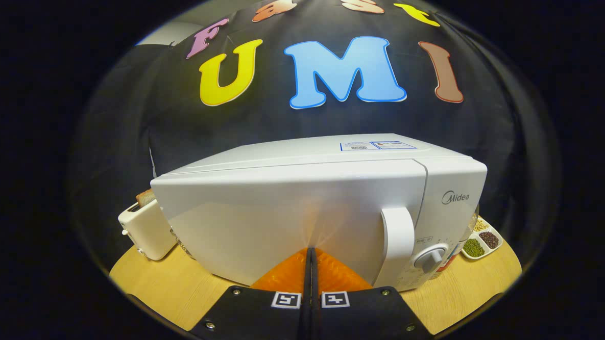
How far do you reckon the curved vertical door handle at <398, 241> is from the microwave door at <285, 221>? approximately 8.4 cm
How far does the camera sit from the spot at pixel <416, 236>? approximately 10.5 cm
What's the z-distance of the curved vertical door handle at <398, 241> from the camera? approximately 8.4 cm
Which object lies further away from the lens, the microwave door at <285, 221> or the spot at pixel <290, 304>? the microwave door at <285, 221>
